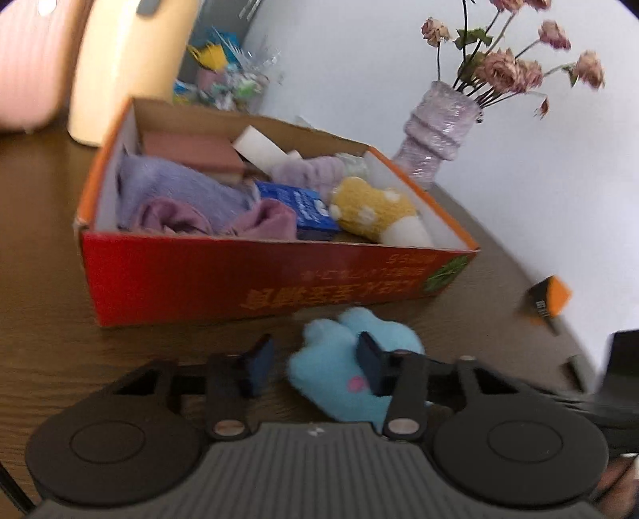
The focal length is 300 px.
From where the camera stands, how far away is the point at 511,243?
2.101ft

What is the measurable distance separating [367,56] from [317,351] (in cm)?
129.2

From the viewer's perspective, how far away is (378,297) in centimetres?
25.0

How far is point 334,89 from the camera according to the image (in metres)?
1.203

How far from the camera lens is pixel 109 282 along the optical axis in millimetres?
115

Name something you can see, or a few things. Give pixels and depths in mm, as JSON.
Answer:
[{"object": "light blue plush toy", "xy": [340, 371], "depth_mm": 151}, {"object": "red cardboard box", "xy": [240, 280], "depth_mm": 156}, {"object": "yellow thermos", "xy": [128, 68], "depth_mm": 214}]

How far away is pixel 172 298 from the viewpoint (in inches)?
5.68

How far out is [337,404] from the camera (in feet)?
0.479

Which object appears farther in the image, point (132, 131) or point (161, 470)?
point (132, 131)

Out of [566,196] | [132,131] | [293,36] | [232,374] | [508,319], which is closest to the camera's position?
[232,374]

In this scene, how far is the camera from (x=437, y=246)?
32.3cm

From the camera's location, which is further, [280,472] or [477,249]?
[477,249]

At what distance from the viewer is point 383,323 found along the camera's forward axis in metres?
0.195

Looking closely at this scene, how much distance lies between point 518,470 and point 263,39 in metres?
2.594

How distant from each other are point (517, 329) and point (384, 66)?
1071mm

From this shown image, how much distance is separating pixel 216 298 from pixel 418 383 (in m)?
0.119

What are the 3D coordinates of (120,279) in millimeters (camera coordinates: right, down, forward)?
(-92, 6, 117)

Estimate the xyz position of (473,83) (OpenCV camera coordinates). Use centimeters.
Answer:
(31.0, -36.5, 45.3)
